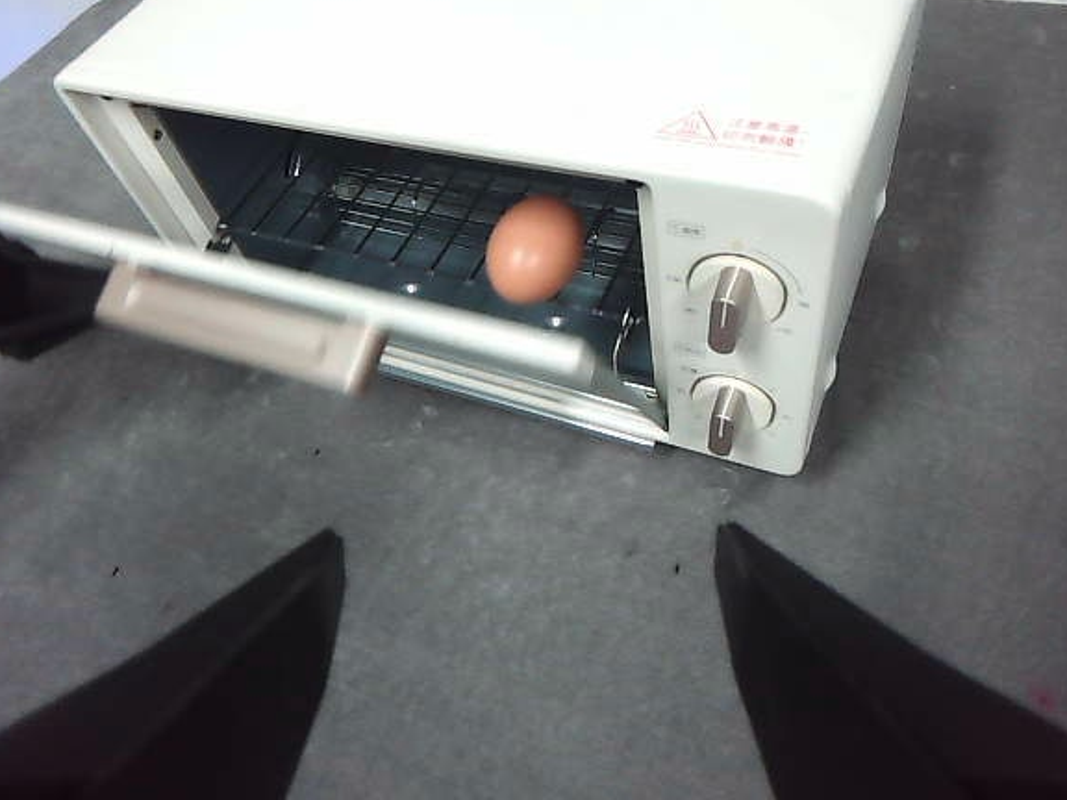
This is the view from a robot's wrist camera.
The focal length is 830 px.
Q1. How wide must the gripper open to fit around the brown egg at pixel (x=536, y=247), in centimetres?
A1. Approximately 5.4 cm.

